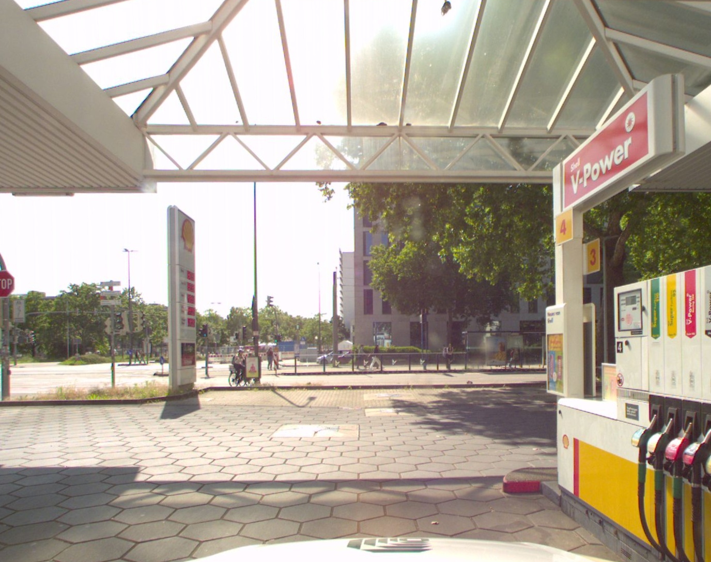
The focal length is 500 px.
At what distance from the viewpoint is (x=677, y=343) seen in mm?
2754

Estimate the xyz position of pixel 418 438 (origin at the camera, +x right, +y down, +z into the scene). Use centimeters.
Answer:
(109, 268, 832)

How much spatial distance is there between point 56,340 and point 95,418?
3000 inches

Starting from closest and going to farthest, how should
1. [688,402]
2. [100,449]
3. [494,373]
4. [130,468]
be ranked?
[688,402], [130,468], [100,449], [494,373]

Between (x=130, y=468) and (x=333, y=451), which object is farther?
(x=333, y=451)

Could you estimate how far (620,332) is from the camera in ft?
11.1

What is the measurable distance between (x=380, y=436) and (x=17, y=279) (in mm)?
14094

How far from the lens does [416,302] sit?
190 ft

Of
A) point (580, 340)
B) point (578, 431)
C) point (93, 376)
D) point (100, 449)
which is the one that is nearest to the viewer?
point (578, 431)

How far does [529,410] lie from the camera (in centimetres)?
1148

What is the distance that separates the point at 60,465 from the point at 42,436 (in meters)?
2.85

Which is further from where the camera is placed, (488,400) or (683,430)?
(488,400)

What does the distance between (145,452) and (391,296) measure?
5066cm

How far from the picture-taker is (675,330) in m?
2.79

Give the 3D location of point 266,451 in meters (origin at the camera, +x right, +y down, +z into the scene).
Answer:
(-1.33, 2.55, 7.38)

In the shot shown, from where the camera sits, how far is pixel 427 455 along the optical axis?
684 cm

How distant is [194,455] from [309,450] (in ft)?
5.37

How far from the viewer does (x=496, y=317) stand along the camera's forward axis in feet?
221

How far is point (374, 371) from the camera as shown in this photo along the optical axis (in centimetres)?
3073

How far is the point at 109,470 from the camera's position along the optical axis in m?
6.31

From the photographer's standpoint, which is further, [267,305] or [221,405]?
[267,305]

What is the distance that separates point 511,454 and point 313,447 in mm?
3003

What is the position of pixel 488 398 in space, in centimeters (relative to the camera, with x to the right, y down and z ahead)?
(388, 339, 1409)
